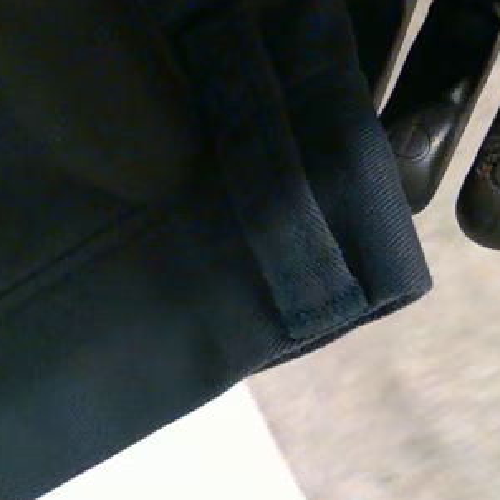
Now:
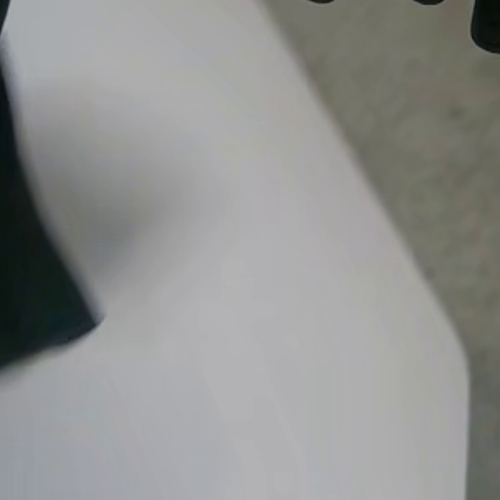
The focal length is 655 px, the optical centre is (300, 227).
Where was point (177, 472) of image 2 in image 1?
out of view
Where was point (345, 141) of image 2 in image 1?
[298, 490]
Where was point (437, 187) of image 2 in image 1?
out of view
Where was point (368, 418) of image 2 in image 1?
out of view
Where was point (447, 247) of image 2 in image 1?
out of view
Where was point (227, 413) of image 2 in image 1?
out of view
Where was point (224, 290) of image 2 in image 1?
out of view
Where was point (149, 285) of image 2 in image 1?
out of view
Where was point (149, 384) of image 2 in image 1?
out of view
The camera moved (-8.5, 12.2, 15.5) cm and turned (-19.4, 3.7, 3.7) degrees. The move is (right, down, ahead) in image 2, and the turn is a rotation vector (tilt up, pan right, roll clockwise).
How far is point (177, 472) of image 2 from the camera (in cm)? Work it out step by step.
In image 1: out of view, so can't triangulate
Depth: about 27.5 cm
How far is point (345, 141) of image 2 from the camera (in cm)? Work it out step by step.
In image 1: (298, 490)
Lens distortion: small
With the camera's turn undone = (298, 490) rotated by (19.4, -3.7, -3.7) degrees = (266, 257)
Shift in y = 257 - 141 = 116 px
Pixels from centre = 257 - 227 = 30 px
Depth = (focal length * move down - pixels from centre * move ahead) / shift = (655 * 12.2 - 30 * 15.5) / 116 = (7991 - 465) / 116 = 7526 / 116 = 64.9 cm
